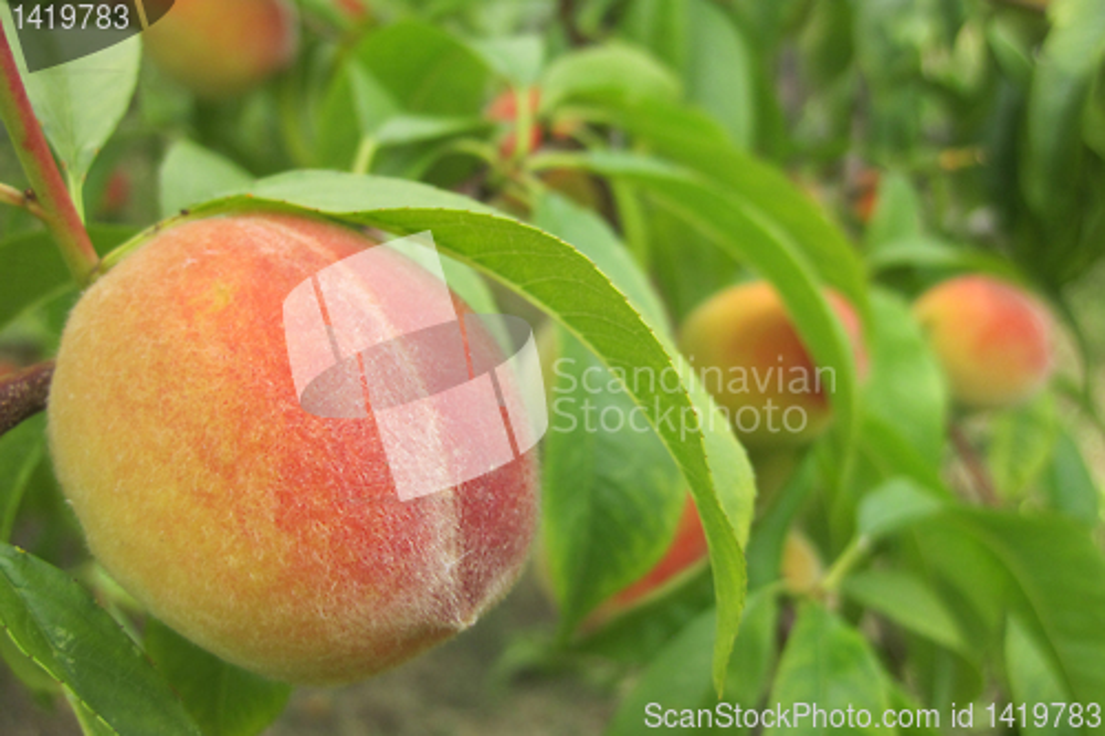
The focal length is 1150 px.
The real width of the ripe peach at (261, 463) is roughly 6.3 cm.
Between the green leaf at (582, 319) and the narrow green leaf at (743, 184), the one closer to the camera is the green leaf.
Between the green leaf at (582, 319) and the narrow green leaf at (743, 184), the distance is 11.4 cm.
